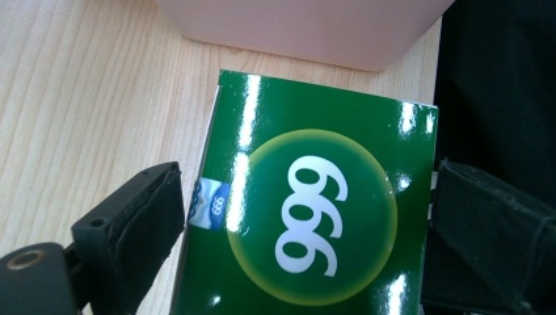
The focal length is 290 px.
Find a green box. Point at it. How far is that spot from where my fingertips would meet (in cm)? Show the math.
Where the fingertips would meet: at (302, 176), depth: about 11.4 cm
Green box: at (303, 244), depth: about 8.8 cm
Ahead = object depth - fingertip depth = 8.8 - 11.4 = -2.6 cm
Right of the fingertips: about -0.2 cm
Down from the fingertips: about 1.9 cm
Straight-line distance = sqrt(ahead^2 + right^2 + down^2) = sqrt((-2.6)^2 + (-0.2)^2 + 1.9^2) = 3.2 cm
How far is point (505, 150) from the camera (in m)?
0.178
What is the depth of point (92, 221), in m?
0.060
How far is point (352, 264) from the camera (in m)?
0.087
